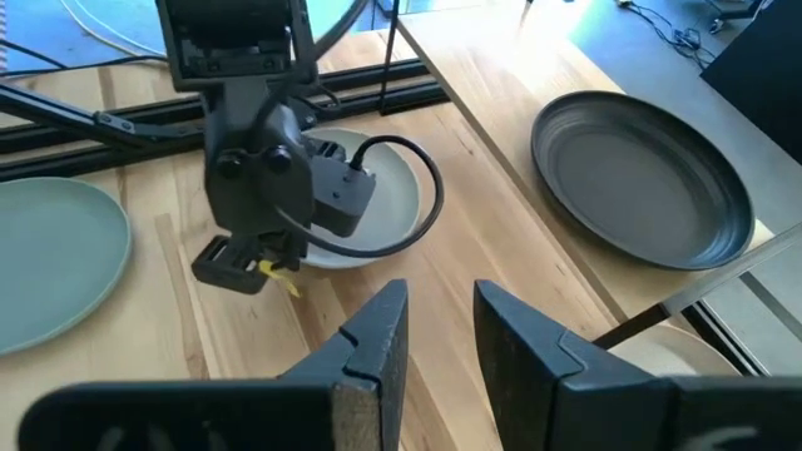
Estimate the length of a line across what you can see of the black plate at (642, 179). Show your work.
Real span ≈ 19.4 cm
Opposite edges: (537, 117), (748, 243)
Span in the image = sqrt((748 - 537)^2 + (243 - 117)^2) = 246 px
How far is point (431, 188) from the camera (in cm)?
52.9
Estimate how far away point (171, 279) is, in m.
0.405
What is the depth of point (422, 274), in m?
0.455
